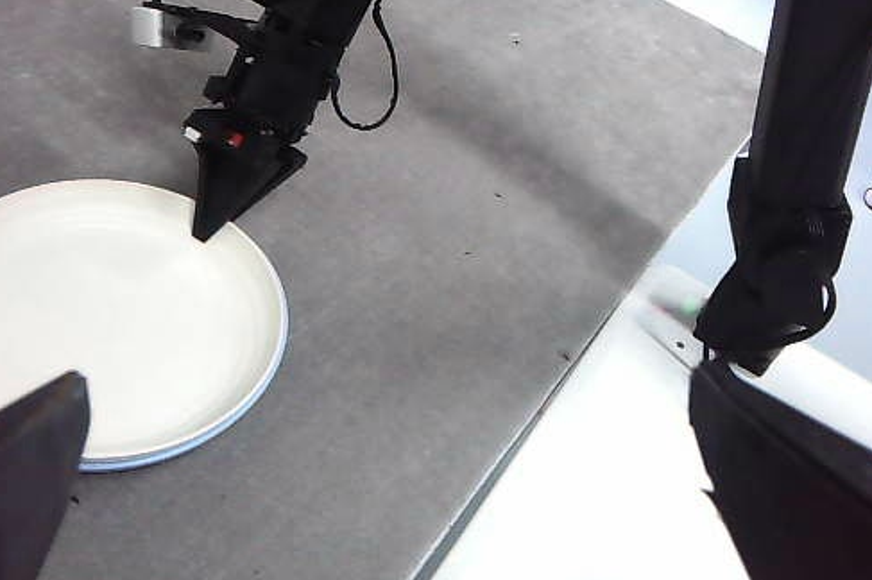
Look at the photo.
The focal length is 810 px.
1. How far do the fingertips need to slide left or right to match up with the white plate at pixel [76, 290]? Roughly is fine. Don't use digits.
Left by twenty centimetres.
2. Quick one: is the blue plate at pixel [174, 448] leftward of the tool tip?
Yes.
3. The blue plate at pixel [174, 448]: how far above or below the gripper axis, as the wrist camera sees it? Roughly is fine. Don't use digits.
Down by twenty-one centimetres.
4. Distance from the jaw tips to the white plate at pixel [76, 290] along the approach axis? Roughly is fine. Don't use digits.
Thirty-five centimetres.
